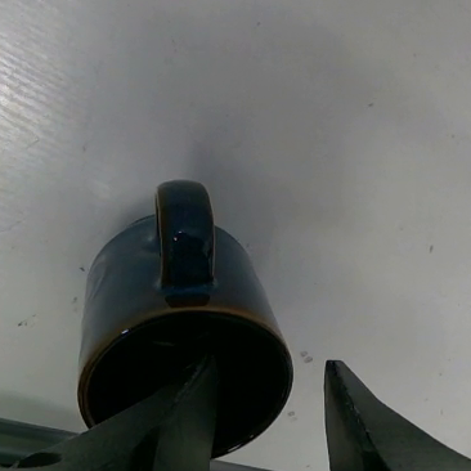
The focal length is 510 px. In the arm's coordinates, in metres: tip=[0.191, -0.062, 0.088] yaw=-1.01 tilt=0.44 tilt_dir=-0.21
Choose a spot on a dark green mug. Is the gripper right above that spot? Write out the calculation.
Dark green mug: at (176, 295)
Spot straight below the gripper: (266, 359)
Gap right in the image ≈ -0.024 m
Gap up in the image ≈ 0.024 m
Image right, in the arm's axes = (cos(yaw), sin(yaw)) = (cos(-1.01), sin(-1.01)) = (0.532, -0.847)
Image up, in the arm's axes = (-sin(yaw), cos(yaw)) = (0.847, 0.532)
Move = gap right × image right + gap up × image up = -0.024 × (0.532, -0.847) + 0.024 × (0.847, 0.532) = (0.008, 0.033) m
New position = tip + move = (0.191, -0.062) + (0.008, 0.033) = (0.199, -0.029) m
Distance to move = √(0.008² + 0.033²) = 0.034 m
Lined up (within 0.02 m)? 0.034 ≥ 0.02, so no
